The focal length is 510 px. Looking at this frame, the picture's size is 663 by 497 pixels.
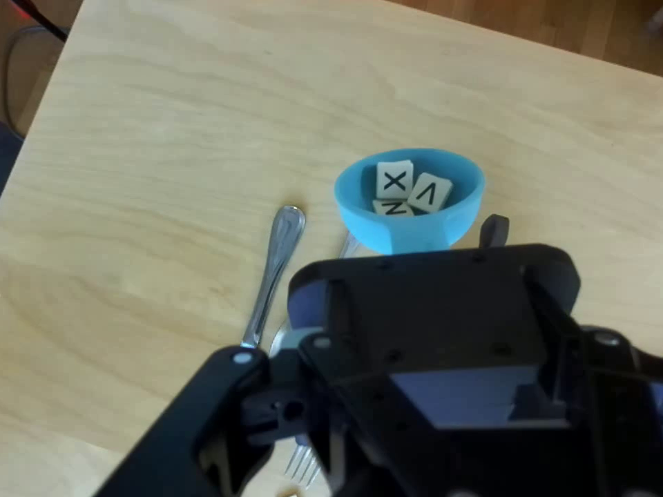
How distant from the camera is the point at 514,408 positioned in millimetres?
139

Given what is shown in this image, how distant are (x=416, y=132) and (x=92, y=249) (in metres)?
0.289

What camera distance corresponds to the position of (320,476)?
39.0cm

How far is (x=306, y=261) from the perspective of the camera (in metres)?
0.420

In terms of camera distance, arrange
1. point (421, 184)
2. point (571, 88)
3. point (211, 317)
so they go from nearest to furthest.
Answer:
1. point (421, 184)
2. point (211, 317)
3. point (571, 88)

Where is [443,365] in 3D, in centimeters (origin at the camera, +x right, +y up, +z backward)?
(3.1, -3.2, -13.8)

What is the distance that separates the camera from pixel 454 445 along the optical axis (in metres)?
0.079

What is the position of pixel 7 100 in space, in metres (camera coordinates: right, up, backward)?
(-0.778, 0.357, -1.242)

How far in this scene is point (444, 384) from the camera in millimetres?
138

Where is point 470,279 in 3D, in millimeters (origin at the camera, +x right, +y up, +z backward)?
(46, -10, -166)

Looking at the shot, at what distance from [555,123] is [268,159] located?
0.818 ft

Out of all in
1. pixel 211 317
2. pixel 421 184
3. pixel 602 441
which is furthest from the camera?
pixel 211 317

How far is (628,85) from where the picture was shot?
43.9cm

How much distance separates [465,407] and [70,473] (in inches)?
14.56

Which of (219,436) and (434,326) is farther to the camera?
(434,326)

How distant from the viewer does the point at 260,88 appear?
0.444m

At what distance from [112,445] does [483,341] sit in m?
0.353

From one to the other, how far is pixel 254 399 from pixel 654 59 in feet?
5.042

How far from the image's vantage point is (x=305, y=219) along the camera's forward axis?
0.425 m

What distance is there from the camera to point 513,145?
432 mm

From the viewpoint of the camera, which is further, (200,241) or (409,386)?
(200,241)

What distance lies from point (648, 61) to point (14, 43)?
1589 mm

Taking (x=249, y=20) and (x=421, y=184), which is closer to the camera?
(x=421, y=184)
